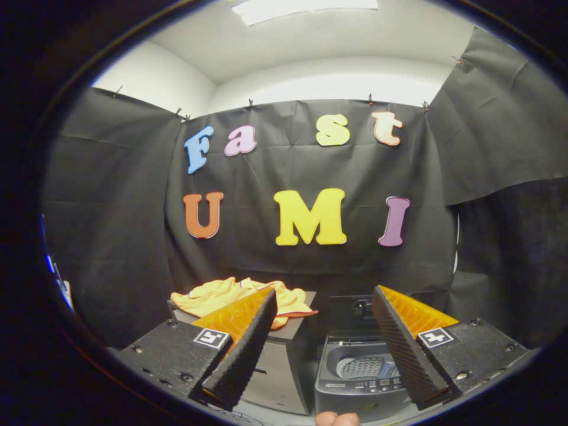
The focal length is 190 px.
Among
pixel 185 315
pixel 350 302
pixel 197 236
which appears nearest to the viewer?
pixel 185 315

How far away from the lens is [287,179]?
0.995 m

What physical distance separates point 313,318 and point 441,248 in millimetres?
779

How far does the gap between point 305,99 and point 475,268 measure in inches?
61.46

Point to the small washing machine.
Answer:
(357,378)

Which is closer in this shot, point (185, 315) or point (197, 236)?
point (185, 315)

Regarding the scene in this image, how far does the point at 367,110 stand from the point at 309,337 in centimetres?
134.3

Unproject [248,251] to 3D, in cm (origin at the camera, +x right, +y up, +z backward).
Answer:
(-20.2, -24.1, -102.8)

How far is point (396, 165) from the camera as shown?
34.22 inches

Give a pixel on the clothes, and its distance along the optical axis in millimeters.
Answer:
(227, 296), 512 millimeters

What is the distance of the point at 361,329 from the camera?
1.592 ft

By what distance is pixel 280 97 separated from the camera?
46.15 inches

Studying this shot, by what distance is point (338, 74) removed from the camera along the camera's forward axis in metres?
1.103

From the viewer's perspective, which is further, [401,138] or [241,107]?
[241,107]

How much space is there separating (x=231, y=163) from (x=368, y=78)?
1.277 m

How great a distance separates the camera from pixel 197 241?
1.119 metres

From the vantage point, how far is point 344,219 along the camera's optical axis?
908 millimetres

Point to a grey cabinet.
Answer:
(280, 373)

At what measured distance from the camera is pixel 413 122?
0.854m

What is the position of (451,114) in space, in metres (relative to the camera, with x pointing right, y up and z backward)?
(0.784, 0.597, -0.535)
